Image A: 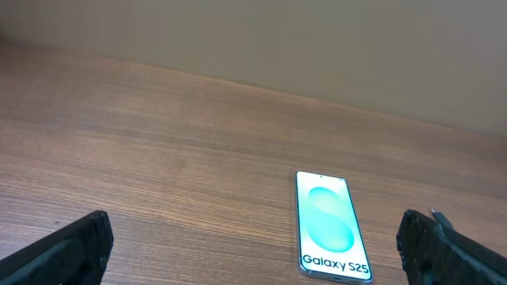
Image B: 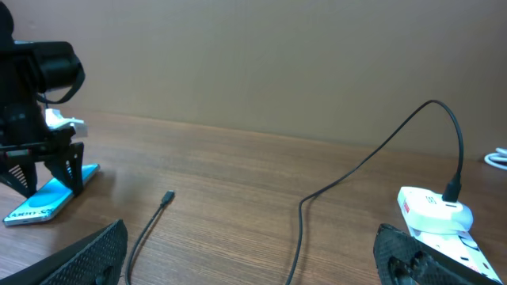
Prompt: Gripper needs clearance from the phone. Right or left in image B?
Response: Right.

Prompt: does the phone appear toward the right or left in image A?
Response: Right.

